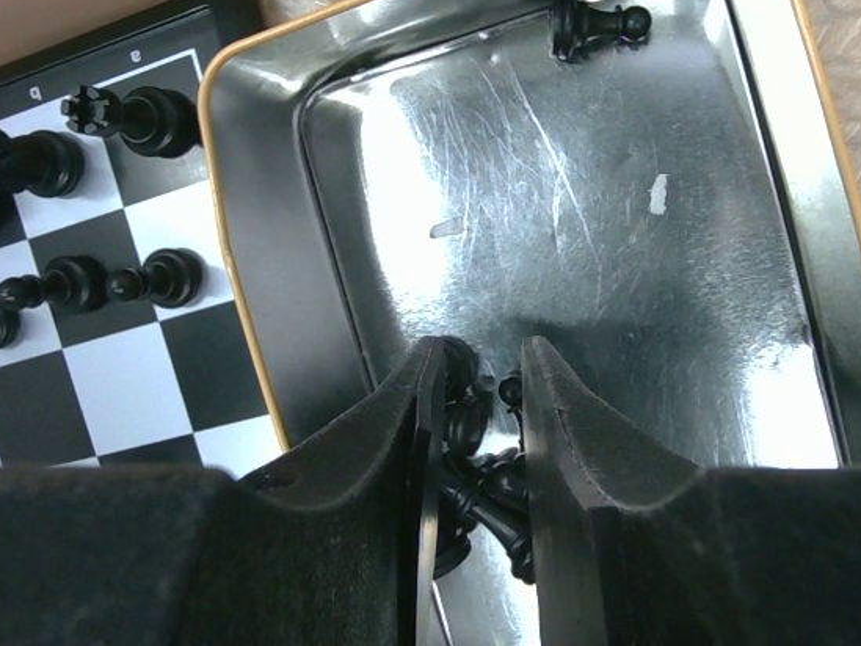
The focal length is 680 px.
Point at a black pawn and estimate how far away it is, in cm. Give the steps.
Location: (165, 281)
Opposite edges: (156, 251), (156, 304)
Size in pixels = 304 - 251 = 53 px
True size ≈ 1.4 cm
Depth = focal length × true size / size in pixels = 680 × 1.4 / 53 = 18.0 cm
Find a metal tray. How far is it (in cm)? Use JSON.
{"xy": [483, 192], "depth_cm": 17.6}
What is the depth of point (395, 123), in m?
0.18
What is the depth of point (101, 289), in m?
0.18
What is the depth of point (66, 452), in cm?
19.0
